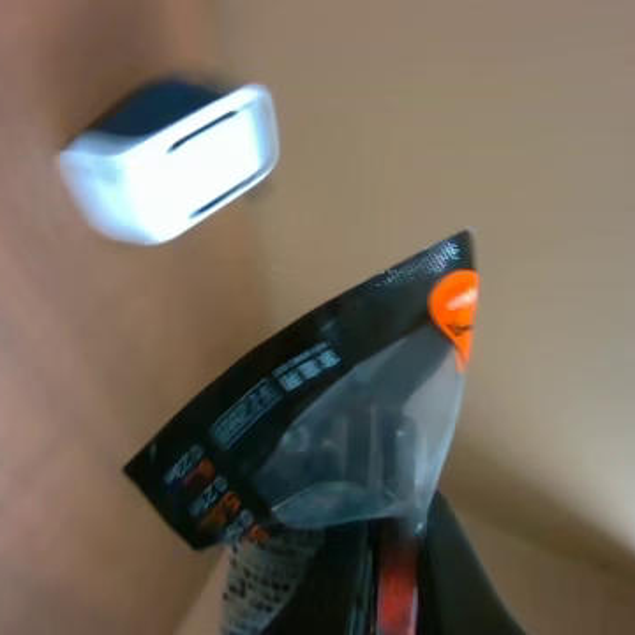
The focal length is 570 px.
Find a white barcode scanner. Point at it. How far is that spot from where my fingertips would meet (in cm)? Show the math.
Where the fingertips would meet: at (393, 521), depth ≈ 9.5 cm
White barcode scanner: at (177, 150), depth ≈ 39.2 cm
Forward = object depth − fingertip depth = 39.2 − 9.5 = 29.7 cm
Right of the fingertips ≈ -15.2 cm
Down from the fingertips ≈ -14.9 cm
Distance = √(forward² + right² + down²) = √(29.7² + (-15.2)² + (-14.9)²) = 36.5 cm
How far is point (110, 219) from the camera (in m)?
0.43
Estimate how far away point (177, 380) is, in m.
0.63
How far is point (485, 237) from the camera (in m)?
0.56
